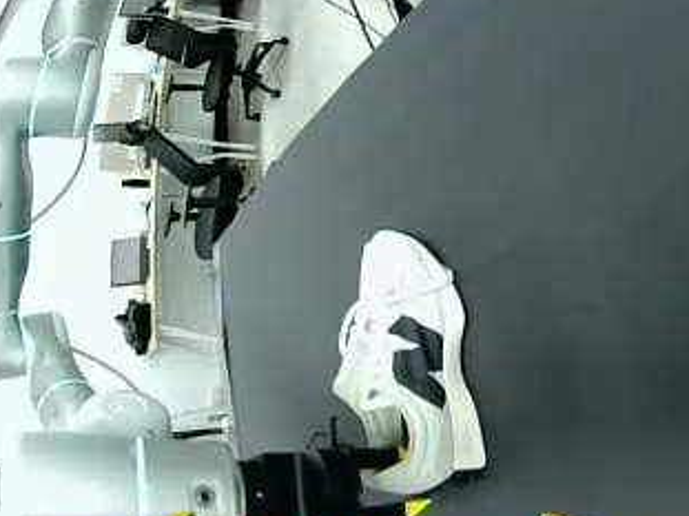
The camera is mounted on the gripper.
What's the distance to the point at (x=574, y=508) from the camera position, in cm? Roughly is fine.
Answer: ~33 cm.
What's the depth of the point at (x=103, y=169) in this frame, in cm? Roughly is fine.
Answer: ~344 cm.
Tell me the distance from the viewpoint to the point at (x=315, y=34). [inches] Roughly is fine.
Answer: ~105 in.
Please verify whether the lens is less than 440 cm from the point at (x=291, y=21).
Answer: Yes.
